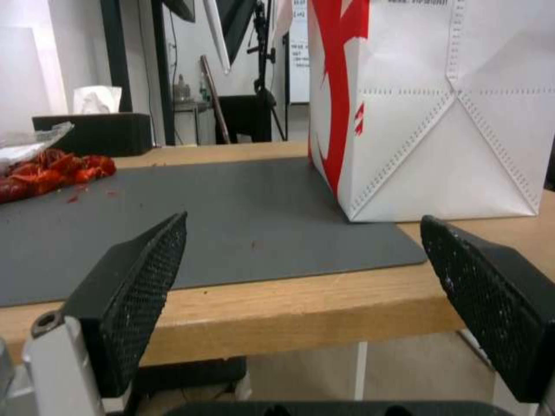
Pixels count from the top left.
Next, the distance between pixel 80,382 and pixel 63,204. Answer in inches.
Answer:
15.9 in
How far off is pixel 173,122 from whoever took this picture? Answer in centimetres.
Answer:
Looks like 144.7 cm.
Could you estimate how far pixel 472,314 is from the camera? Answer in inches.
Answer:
The depth is 3.6 in.
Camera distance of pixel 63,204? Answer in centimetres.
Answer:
Depth: 37.8 cm.
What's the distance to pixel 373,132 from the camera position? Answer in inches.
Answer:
The camera is 10.1 in from pixel 373,132.
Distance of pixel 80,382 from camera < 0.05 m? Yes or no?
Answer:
No
